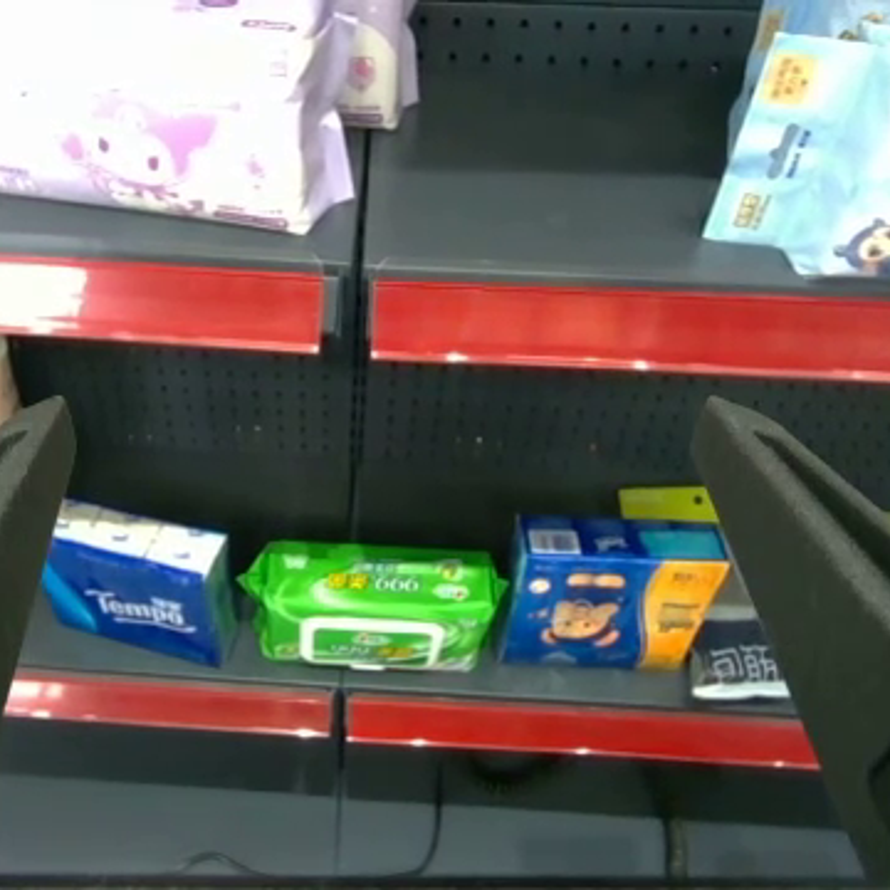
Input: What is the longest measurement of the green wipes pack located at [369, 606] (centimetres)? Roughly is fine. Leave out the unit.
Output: 18
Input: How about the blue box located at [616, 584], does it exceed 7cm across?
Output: yep
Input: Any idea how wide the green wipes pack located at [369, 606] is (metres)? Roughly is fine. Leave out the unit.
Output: 0.10
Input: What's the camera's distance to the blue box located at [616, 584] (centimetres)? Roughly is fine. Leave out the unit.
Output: 63
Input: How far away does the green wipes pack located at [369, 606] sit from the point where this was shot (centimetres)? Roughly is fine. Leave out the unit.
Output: 62
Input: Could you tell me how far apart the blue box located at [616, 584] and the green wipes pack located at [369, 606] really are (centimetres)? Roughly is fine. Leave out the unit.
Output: 19
